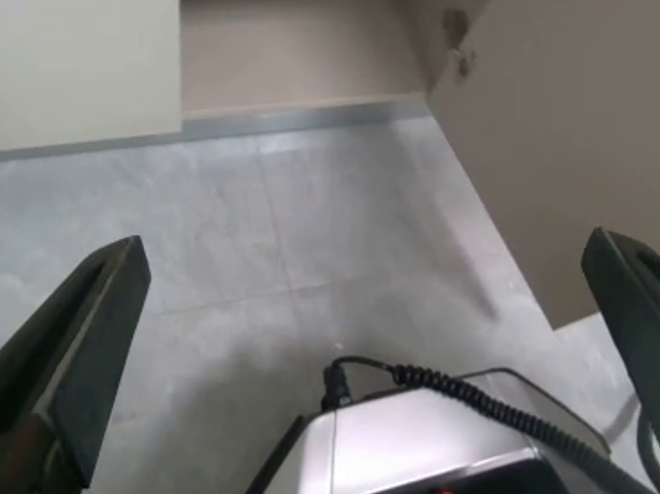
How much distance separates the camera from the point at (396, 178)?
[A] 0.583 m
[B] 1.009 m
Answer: B
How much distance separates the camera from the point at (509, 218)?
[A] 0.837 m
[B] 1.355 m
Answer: A
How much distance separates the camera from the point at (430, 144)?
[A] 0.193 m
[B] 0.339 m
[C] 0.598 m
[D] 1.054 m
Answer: D
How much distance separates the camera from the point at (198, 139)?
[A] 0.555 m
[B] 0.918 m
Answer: B
